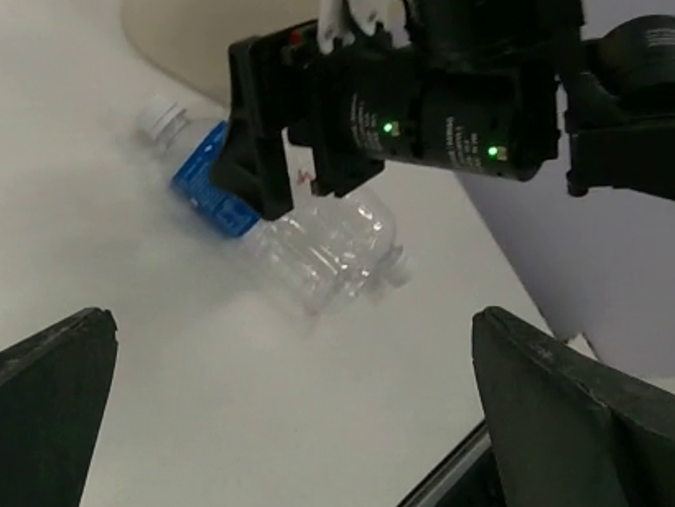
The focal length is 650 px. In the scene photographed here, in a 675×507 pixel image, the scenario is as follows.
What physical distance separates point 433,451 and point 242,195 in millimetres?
275

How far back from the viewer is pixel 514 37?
10.28 inches

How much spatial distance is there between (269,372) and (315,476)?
77 millimetres

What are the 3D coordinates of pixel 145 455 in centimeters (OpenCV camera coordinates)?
(-11.1, 11.6, 36.8)

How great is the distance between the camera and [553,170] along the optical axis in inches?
30.12

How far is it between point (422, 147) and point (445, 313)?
0.331m

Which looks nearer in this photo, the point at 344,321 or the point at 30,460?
the point at 30,460

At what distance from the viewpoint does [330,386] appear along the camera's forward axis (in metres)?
0.486

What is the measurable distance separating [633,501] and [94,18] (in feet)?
1.734

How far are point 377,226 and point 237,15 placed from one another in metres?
0.208

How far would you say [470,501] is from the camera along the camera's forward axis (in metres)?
0.520

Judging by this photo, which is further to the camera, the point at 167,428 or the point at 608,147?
the point at 167,428

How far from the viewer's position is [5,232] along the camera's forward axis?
0.373m

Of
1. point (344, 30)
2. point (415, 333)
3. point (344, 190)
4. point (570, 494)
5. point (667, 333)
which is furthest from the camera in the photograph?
point (667, 333)

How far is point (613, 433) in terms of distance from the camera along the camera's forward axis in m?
0.082

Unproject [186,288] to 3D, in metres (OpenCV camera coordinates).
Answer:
(-0.104, 0.024, 0.441)

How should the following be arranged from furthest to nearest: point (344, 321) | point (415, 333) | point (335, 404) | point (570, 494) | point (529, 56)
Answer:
1. point (415, 333)
2. point (344, 321)
3. point (335, 404)
4. point (529, 56)
5. point (570, 494)

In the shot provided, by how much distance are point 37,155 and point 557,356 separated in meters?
0.390

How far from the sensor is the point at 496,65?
27.2 centimetres

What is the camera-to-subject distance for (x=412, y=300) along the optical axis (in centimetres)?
60.2

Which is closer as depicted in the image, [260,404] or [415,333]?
[260,404]

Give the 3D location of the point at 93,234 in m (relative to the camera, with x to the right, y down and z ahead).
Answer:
(-0.159, -0.012, 0.412)

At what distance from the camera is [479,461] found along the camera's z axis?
548 millimetres
